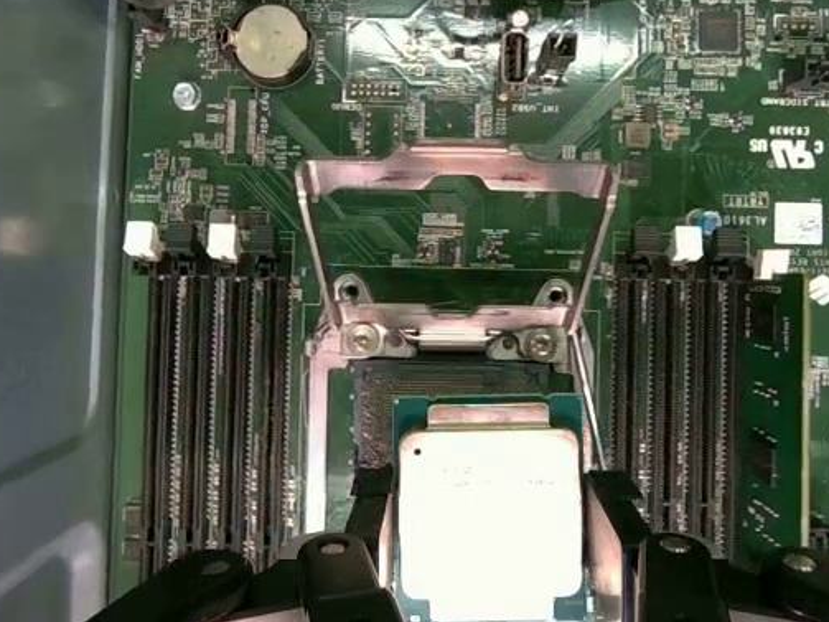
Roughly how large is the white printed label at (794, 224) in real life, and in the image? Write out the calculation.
Physical size ≈ 1.3 cm
Edges: (775, 224), (823, 224)
Size in the image = 823 - 775 = 48 px
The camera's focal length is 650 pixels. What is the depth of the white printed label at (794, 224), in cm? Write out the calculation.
Distance = focal length × physical size / size in the image = 650 × 1.3 / 48 = 17.6 cm
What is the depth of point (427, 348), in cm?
17.2
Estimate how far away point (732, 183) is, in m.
0.179
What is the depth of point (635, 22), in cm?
18.0
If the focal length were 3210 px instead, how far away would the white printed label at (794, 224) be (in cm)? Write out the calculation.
Distance = focal length × physical size / size in the image = 3210 × 1.3 / 48 = 86.9 cm
